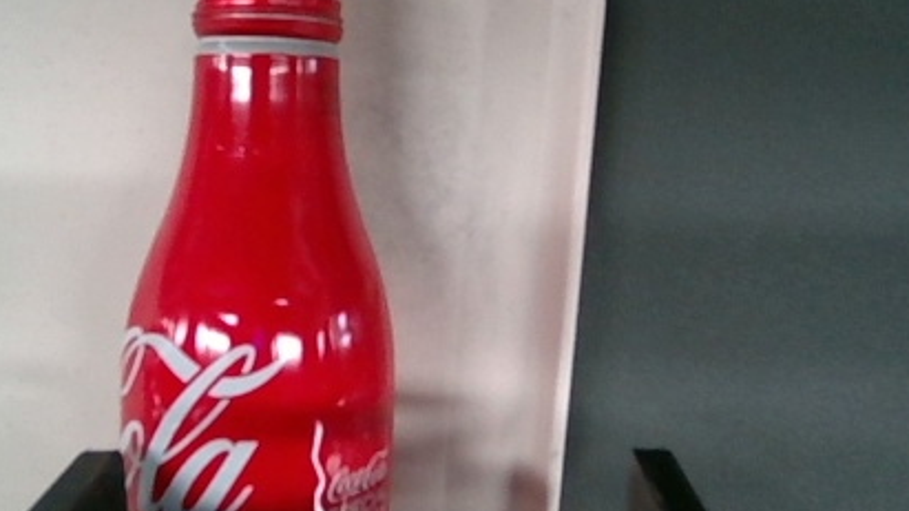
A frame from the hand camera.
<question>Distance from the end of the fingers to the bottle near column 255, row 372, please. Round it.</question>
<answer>About 0.03 m.</answer>
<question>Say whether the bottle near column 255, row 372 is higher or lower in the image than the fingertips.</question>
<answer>Higher.</answer>
